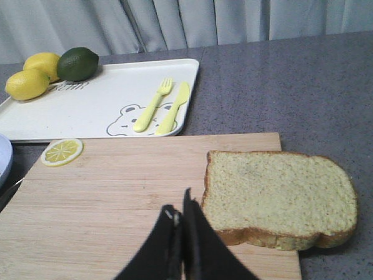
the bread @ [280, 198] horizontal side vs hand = Right.
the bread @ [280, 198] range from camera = 290 mm.
